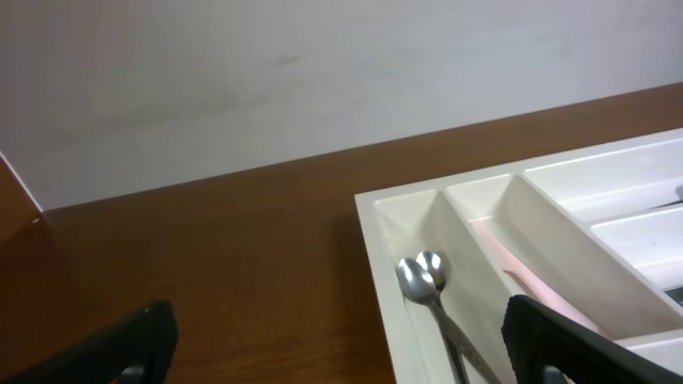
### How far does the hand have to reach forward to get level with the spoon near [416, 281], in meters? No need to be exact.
Roughly 0.17 meters.

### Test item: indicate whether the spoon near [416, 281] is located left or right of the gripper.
Easy: right.

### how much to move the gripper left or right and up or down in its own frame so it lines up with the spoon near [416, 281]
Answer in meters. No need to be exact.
Shift 0.07 meters to the right and 0.13 meters down.

